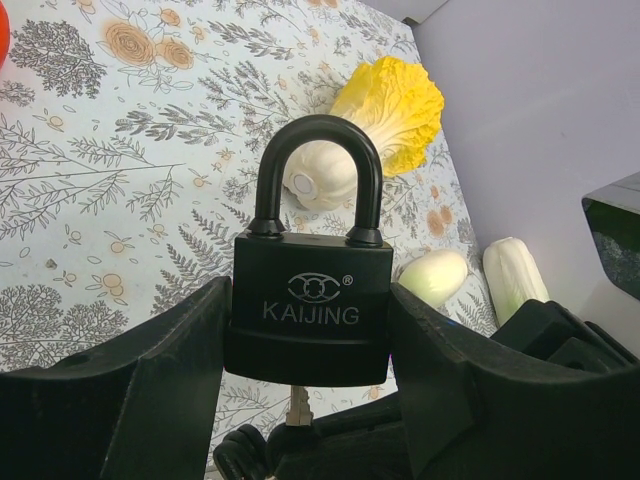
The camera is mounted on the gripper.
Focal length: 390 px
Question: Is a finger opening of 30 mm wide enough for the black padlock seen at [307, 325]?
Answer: Nope.

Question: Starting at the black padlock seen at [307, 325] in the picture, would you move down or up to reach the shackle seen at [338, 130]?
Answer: up

